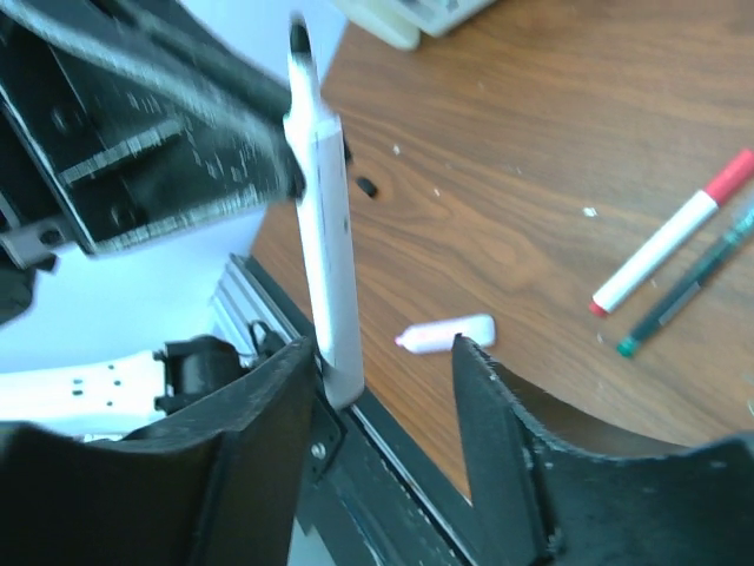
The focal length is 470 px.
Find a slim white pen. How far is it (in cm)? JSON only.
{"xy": [312, 124], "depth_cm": 9.7}
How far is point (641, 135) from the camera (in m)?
0.307
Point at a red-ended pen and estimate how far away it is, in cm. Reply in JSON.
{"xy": [702, 205], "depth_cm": 26.5}
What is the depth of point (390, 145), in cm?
50.1
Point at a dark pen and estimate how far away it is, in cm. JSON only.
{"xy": [732, 241], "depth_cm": 25.1}
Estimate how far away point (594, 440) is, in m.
0.069
